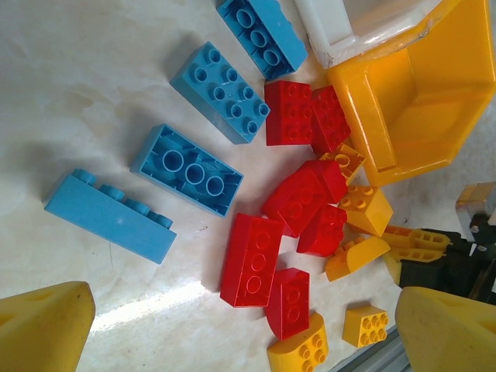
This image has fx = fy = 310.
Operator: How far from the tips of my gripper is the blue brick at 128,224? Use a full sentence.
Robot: Right now, the blue brick at 128,224 is 8.8 cm from the gripper tips.
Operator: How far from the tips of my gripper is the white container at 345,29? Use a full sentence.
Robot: Right now, the white container at 345,29 is 21.7 cm from the gripper tips.
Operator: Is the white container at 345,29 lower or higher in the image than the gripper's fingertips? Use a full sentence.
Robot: In the image, the white container at 345,29 appears higher than the gripper's fingertips.
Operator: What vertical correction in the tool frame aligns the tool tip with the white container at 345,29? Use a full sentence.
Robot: The TCP, moving up or down in gripper coordinates to center on the white container at 345,29, needs to go 8.0 cm up.
